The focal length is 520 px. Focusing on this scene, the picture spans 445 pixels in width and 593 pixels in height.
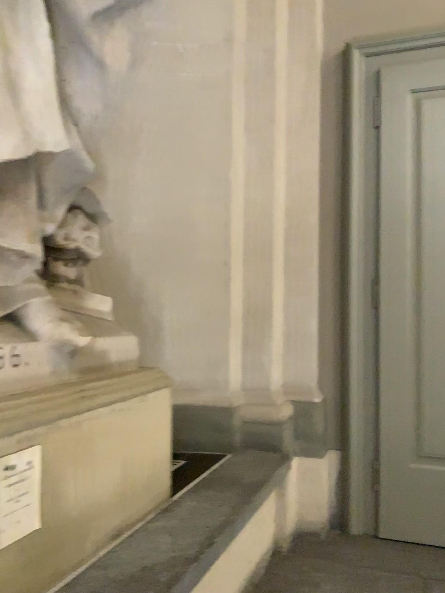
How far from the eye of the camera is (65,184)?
1.50 meters

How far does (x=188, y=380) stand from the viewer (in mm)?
2696

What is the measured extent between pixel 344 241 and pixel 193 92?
116 cm

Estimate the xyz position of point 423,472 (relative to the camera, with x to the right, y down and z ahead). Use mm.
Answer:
(1043, 911, 2667)

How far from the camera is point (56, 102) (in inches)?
44.3

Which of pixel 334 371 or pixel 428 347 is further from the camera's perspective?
pixel 334 371

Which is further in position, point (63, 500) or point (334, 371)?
point (334, 371)

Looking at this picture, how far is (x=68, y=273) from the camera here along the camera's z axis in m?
1.77

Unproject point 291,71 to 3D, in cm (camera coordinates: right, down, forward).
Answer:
(40, -130, 297)

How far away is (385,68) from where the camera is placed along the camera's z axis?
2877mm

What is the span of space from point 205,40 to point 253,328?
5.14ft

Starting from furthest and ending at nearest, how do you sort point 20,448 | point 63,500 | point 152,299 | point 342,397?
1. point 342,397
2. point 152,299
3. point 63,500
4. point 20,448

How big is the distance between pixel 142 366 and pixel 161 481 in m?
0.78

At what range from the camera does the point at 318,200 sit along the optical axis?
10.00 ft

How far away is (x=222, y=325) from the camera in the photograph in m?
2.68

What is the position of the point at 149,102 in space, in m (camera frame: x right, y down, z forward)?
(-0.39, -1.03, 2.74)

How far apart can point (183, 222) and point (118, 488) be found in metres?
1.48

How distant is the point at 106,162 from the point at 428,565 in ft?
8.37

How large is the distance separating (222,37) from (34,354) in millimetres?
2120

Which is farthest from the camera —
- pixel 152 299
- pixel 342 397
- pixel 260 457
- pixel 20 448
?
pixel 342 397

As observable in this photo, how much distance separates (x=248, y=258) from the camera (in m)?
2.85

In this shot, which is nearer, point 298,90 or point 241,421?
point 241,421

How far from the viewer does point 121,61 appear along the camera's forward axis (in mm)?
1400
